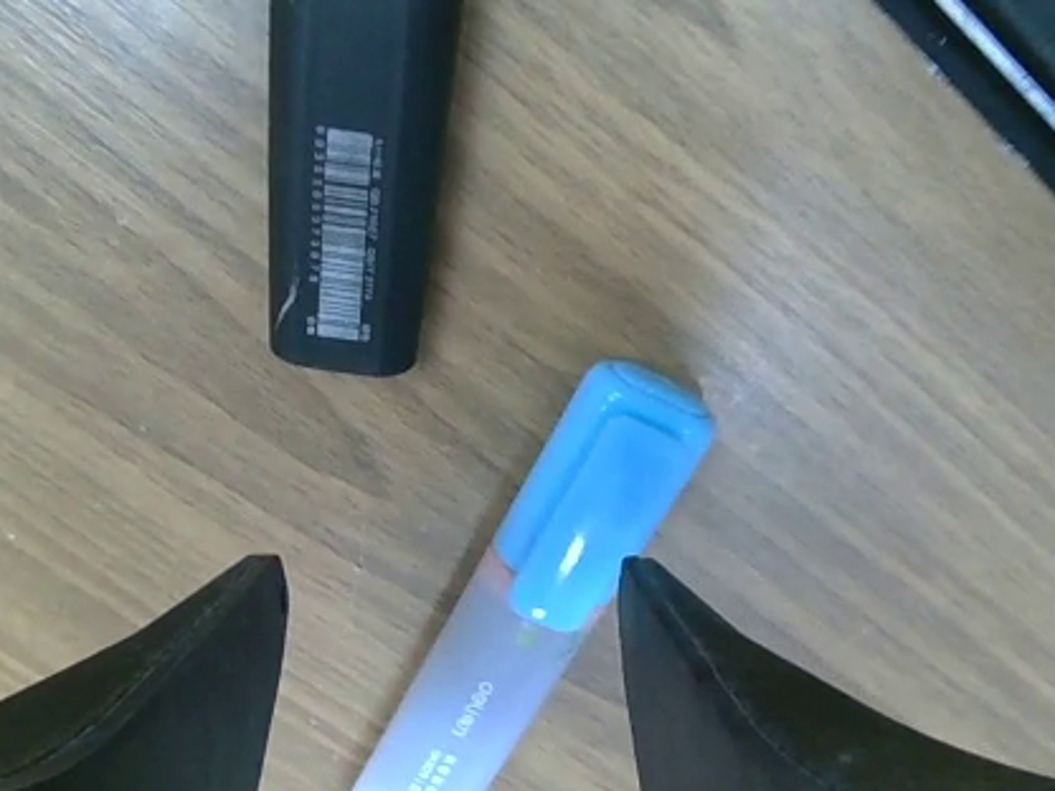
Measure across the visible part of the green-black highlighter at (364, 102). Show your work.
Physical size ~ 2.6 cm
Opposite edges: (269, 101), (449, 104)
Size in the image = sqrt((449 - 269)**2 + (104 - 101)**2) = 180 px
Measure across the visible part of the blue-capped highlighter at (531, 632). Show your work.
Physical size ~ 2.2 cm
Opposite edges: (464, 592), (571, 656)
Size in the image = sqrt((571 - 464)**2 + (656 - 592)**2) = 125 px
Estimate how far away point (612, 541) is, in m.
0.164
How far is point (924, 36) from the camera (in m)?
0.147
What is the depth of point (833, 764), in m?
0.074
